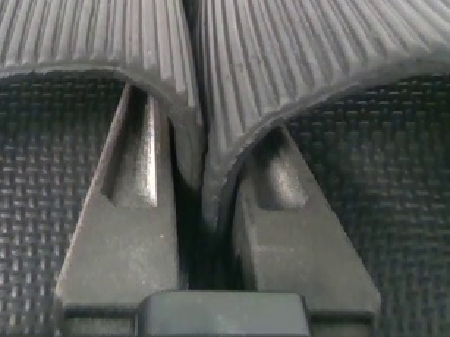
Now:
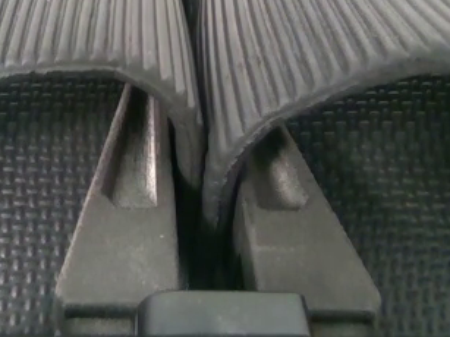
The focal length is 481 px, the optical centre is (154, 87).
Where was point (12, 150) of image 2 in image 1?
moved
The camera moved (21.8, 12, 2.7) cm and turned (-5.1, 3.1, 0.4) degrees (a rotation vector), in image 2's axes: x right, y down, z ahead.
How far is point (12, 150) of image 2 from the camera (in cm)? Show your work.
Same point in image 1: it moved, so can't triangulate
Depth ≈ 10.4 cm
